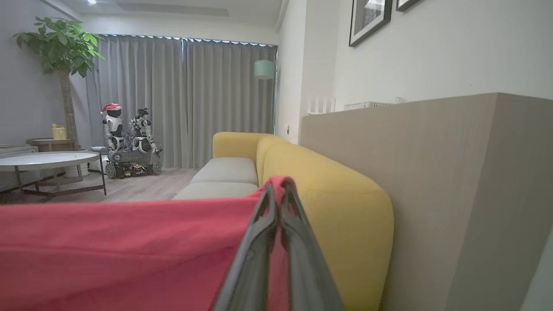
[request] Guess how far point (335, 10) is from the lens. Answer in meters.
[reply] 1.722 m
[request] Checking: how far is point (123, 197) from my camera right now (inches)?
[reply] 86.6 in
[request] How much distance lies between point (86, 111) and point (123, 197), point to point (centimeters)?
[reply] 199.5 cm
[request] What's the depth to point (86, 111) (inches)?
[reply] 123.5 in
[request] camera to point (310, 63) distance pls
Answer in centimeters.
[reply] 177.8 cm
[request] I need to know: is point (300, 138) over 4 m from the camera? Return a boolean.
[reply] false
